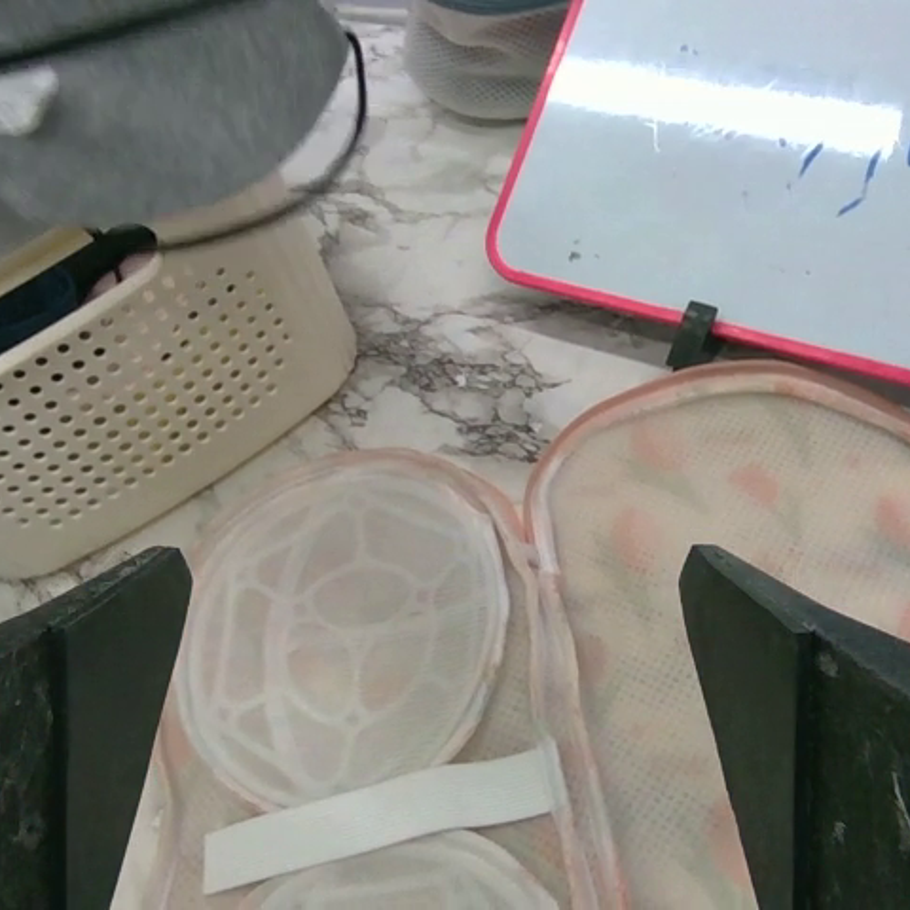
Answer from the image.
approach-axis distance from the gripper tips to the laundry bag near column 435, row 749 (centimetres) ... 3.8
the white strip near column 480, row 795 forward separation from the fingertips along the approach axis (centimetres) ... 1.9
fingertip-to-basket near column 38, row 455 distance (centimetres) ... 28.7
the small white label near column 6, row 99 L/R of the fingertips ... left
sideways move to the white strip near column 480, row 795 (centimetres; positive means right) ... 1.2
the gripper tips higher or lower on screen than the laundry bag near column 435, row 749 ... higher
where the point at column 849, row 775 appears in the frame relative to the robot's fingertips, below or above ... below
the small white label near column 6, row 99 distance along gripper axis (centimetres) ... 14.6
